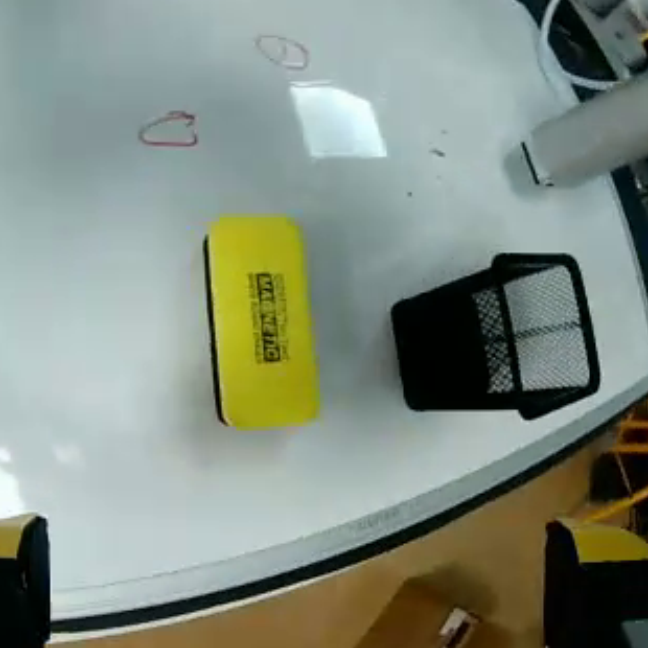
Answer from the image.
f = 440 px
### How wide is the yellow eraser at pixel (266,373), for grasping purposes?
5.0 cm

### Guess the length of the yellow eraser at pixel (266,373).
10.8 cm

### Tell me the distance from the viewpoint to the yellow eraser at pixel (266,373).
21.6 cm

